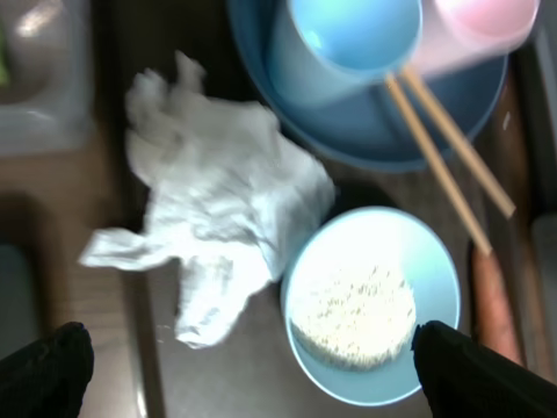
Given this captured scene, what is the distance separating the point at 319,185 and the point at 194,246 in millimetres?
102

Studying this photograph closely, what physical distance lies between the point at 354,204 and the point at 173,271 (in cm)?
14.0

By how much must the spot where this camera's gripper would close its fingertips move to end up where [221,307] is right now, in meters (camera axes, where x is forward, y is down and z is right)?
(0.141, 0.028, -0.029)

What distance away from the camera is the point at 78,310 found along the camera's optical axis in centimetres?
22.6

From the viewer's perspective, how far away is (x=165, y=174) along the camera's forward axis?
0.689 ft

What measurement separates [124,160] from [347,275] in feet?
0.558

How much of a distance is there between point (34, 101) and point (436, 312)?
0.975 feet

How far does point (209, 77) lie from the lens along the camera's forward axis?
10.21 inches

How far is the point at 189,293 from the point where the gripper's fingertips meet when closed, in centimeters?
14.6

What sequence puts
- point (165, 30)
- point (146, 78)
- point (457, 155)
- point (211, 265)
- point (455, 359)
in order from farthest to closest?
point (457, 155), point (165, 30), point (211, 265), point (146, 78), point (455, 359)

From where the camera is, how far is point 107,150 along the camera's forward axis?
0.774 ft

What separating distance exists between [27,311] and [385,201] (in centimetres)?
25.6

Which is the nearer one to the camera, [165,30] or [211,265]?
[211,265]

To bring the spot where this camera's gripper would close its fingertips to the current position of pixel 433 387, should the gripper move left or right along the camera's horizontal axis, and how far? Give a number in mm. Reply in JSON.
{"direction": "right", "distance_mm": 44}

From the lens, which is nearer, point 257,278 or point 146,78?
point 146,78

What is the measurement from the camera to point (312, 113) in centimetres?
27.4

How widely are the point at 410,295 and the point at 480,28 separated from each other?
177 mm

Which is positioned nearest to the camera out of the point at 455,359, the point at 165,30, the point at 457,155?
the point at 455,359

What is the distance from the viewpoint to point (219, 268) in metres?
0.233

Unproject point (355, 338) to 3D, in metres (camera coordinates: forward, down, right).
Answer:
(0.265, 0.090, 0.053)

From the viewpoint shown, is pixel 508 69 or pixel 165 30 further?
pixel 508 69

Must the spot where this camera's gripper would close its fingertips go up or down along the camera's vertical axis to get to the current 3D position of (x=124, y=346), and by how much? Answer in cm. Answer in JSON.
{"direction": "down", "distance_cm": 5.4}

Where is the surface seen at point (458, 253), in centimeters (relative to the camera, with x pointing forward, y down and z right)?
(31.3, 3.6, 14.4)

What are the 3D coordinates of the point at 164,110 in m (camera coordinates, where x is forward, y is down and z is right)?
(0.203, -0.054, -0.063)

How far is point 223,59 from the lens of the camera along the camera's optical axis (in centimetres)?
26.4

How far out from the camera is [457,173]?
31.7 cm

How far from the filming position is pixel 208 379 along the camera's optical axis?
0.810 feet
